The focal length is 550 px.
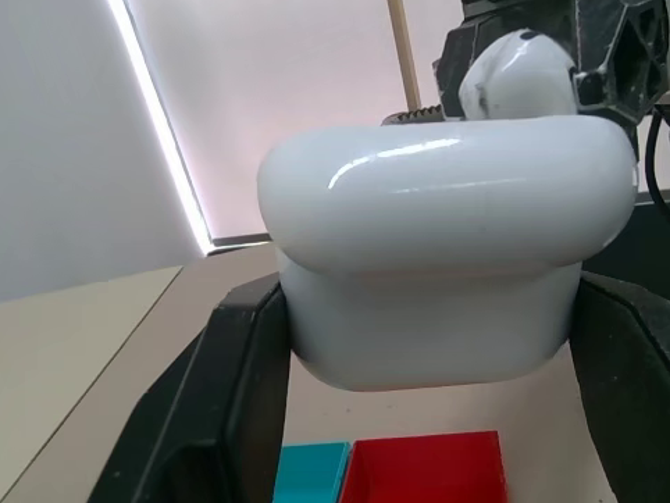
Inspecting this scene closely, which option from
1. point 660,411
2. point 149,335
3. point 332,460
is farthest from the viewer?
point 149,335

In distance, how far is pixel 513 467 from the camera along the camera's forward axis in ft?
0.894

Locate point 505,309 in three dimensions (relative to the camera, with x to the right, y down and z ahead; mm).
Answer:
(27, 9, 85)

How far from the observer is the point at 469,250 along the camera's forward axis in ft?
0.237

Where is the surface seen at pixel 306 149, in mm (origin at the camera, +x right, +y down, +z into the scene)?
(-4, -14, 74)

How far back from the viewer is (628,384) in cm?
7.0

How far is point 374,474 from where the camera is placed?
0.279 m

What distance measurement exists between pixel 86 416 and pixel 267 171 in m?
0.422

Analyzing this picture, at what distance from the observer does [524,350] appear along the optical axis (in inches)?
3.49

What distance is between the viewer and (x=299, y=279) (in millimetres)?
85

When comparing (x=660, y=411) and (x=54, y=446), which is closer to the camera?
(x=660, y=411)

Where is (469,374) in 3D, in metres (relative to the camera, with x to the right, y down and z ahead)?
(0.023, 0.022, 0.094)

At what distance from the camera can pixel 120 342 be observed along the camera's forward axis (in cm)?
54.5

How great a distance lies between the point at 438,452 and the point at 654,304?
218mm

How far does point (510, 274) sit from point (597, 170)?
0.020 m

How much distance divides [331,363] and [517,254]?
1.48 inches

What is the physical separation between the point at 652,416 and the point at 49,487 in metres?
0.391

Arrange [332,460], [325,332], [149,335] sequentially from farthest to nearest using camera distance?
[149,335], [332,460], [325,332]

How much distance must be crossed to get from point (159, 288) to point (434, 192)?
24.95 inches

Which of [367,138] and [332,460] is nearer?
[367,138]

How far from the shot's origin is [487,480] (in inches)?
10.36

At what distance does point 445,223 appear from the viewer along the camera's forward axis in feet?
0.232

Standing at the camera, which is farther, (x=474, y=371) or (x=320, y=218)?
(x=474, y=371)
